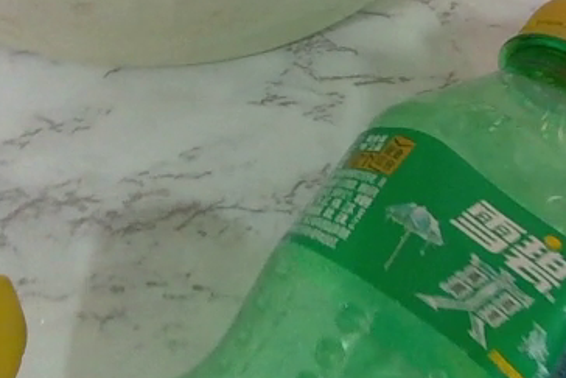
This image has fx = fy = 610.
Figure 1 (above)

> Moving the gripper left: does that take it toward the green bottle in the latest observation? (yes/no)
No.
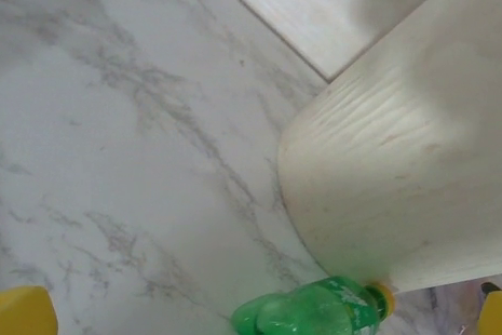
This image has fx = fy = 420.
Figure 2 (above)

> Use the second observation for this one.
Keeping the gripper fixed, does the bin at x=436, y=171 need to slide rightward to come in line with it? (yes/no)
No.
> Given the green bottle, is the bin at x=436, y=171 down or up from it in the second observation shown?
up
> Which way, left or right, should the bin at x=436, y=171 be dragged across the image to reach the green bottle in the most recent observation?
left
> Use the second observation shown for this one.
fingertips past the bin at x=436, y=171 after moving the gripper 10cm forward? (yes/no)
No.
